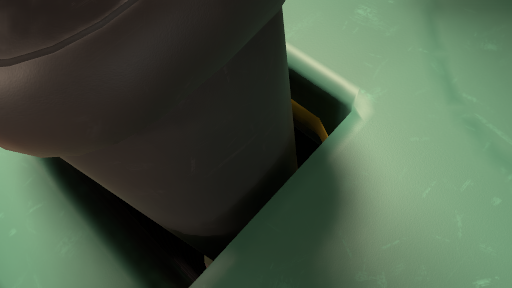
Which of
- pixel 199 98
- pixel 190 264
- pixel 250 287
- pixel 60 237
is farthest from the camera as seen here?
pixel 190 264

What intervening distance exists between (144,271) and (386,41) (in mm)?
179

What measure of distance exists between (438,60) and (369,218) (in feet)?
0.33

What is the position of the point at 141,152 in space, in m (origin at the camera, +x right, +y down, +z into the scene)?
(-0.035, 0.003, 0.116)

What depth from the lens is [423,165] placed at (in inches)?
7.26

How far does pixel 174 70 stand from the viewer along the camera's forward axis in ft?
0.29

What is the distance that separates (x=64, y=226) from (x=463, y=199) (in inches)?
7.72

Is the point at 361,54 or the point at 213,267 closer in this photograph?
the point at 213,267

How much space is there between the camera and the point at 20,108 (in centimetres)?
7.4

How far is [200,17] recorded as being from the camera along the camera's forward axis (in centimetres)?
8.3

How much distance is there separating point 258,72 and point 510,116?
140mm

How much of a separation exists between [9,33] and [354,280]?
153 mm

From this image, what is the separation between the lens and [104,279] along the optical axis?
0.598ft

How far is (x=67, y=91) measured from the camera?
0.242ft

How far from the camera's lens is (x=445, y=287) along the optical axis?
16.1cm

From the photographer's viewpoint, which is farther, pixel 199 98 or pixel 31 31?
pixel 199 98

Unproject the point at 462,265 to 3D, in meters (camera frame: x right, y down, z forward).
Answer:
(0.089, 0.052, 0.163)

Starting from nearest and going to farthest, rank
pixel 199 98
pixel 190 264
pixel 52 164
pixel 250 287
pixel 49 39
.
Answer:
pixel 49 39 < pixel 199 98 < pixel 250 287 < pixel 52 164 < pixel 190 264

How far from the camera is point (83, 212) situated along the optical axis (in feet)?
0.65

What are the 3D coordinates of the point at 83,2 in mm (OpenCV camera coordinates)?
(-35, -29, 77)

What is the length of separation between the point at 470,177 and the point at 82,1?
6.91 inches

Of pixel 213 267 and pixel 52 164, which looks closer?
pixel 213 267

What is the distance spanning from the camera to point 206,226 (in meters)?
0.20
